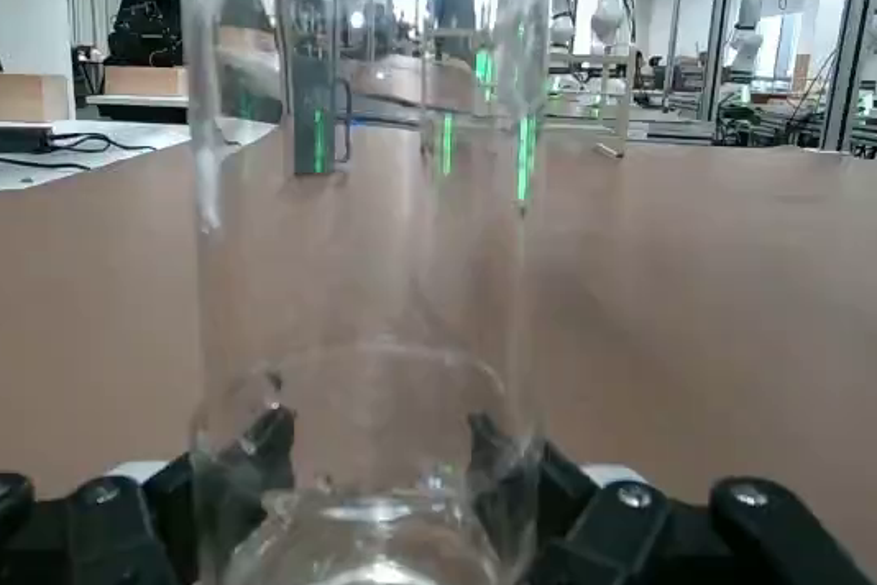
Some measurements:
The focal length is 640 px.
the bottle seen at (363, 199) camera range	9 cm
